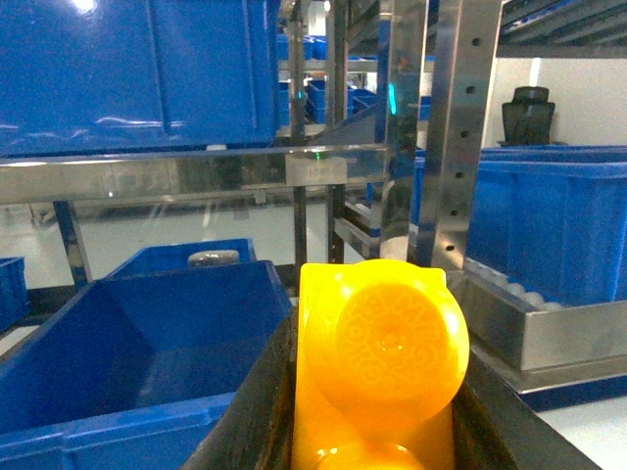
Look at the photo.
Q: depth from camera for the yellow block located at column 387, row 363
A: 0.064 m
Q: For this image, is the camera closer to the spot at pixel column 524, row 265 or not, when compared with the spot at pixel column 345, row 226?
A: yes
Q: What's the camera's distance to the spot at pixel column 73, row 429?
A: 0.343 m
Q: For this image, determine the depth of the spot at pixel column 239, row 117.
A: 0.449 m
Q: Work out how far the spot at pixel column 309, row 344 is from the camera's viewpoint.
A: 0.068 m
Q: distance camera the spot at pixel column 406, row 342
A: 0.065 m
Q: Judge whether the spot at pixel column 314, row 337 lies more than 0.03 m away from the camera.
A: yes
